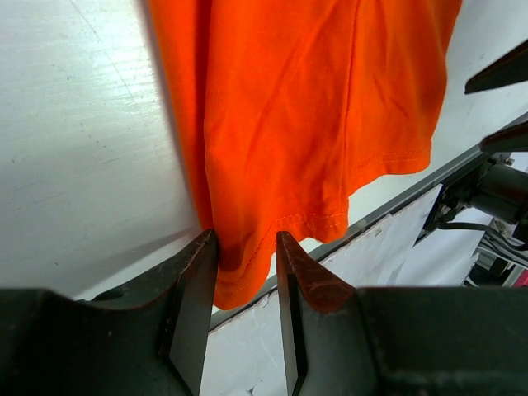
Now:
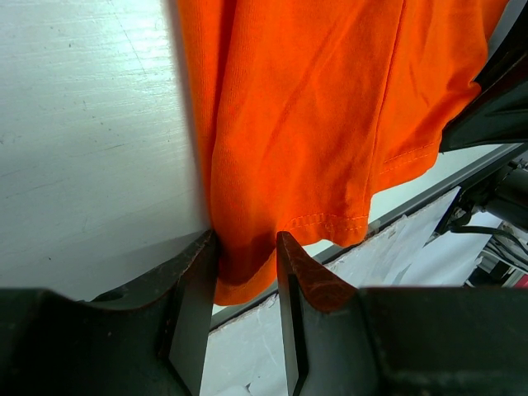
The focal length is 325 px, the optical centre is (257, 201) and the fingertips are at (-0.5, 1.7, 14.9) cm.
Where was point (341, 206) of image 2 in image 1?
[320, 205]
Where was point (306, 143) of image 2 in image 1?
[282, 150]
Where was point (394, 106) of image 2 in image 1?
[360, 112]
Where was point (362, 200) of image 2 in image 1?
[339, 199]
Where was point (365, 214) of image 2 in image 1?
[343, 212]
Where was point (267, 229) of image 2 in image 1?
[255, 230]
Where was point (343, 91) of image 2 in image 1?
[310, 101]
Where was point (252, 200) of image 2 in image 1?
[240, 203]
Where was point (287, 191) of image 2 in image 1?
[270, 194]
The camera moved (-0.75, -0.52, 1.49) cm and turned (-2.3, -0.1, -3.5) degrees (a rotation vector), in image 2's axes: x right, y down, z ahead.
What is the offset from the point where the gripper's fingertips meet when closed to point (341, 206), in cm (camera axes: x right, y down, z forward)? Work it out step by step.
In image 1: (320, 205)
Lens distortion: small
Corrected for the turn = (320, 205) rotated by (2.3, 0.1, 3.5) degrees = (321, 196)
Shift in x = 321 − 341 = -20 px
Pixels from centre = 321 − 257 = 64 px
Depth = (focal length × move right − pixels from centre × move ahead) / shift = (325 × (-0.75) − 64 × 1.49) / (-20) = (-243.75 − 95.36) / (-20) = -339.11 / (-20) = 17.0 cm
Right of the camera = (x − centre x) × depth / focal length = (341 − 257) × 17.0 / 325 = 4.4 cm
Down from the camera = (y − centre y) × depth / focal length = (206 − 201) × 17.0 / 325 = 0.3 cm
Offset = (right, down, depth) − fingertips = (4.4, 0.3, 17.0) − (-0.5, 1.7, 14.9) = (4.9, -1.4, 2.1) cm
Between the fingers? no
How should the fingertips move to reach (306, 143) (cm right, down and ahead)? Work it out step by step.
In image 1: (282, 150)
Lens distortion: small
Corrected for the turn = (282, 150) rotated by (2.3, 0.1, 3.5) degrees = (286, 138)
Shift in x = 286 − 306 = -20 px
Pixels from centre = 286 − 257 = 29 px
Depth = (focal length × move right − pixels from centre × move ahead) / shift = (325 × (-0.75) − 29 × 1.49) / (-20) = (-243.75 − 43.21) / (-20) = -286.96 / (-20) = 14.3 cm
Right of the camera = (x − centre x) × depth / focal length = (306 − 257) × 14.3 / 325 = 2.2 cm
Down from the camera = (y − centre y) × depth / focal length = (143 − 201) × 14.3 / 325 = -2.6 cm
Offset = (right, down, depth) − fingertips = (2.2, -2.6, 14.3) − (-0.5, 1.7, 14.9) = (2.7, -4.3, -0.6) cm
Between the fingers? no
